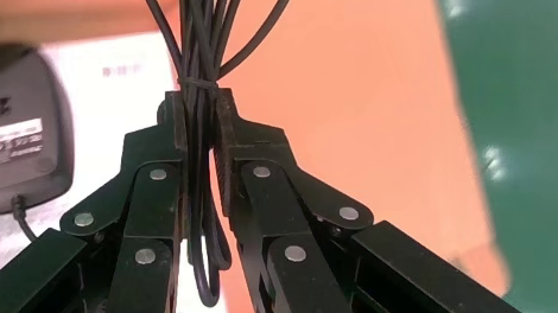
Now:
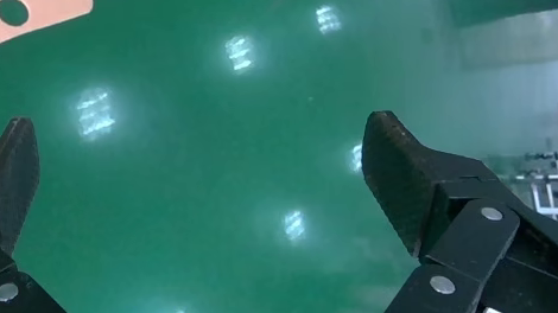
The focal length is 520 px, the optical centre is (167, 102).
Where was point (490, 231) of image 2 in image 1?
on the gripper
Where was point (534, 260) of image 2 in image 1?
on the gripper
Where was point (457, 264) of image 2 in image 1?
on the gripper
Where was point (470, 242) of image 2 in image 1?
on the gripper
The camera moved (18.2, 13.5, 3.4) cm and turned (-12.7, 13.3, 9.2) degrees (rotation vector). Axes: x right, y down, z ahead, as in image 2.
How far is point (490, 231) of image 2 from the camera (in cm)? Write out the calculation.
Same point in image 1: it moves with the camera, so can't triangulate
Depth by eye ≈ 9.4 cm
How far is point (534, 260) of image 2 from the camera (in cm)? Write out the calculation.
Same point in image 1: it moves with the camera, so can't triangulate
Depth by eye ≈ 9.6 cm
